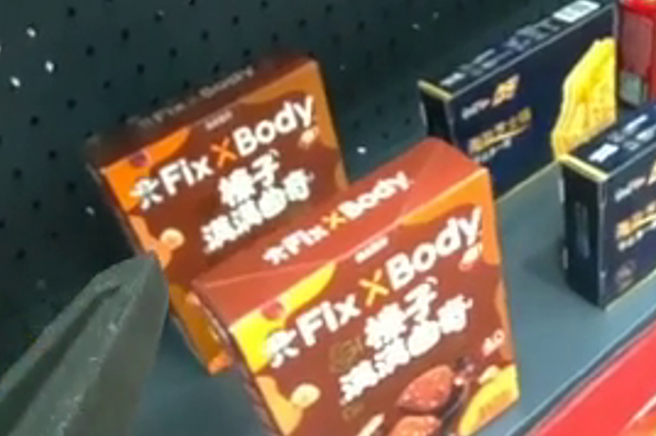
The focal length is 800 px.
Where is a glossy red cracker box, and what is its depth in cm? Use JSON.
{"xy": [356, 304], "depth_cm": 36.2}
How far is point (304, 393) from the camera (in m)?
0.373
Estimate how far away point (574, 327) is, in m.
0.535
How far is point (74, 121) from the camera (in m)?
0.521
